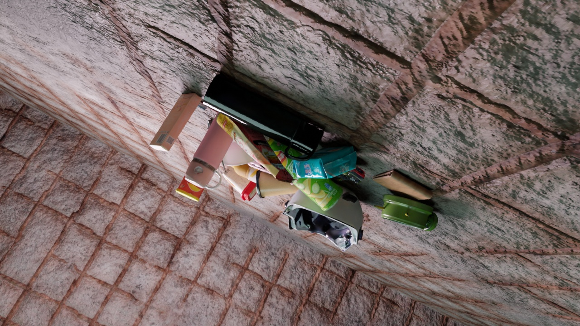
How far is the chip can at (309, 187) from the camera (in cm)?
99.2
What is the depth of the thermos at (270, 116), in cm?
83.1
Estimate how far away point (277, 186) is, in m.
1.199
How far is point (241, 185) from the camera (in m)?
1.418
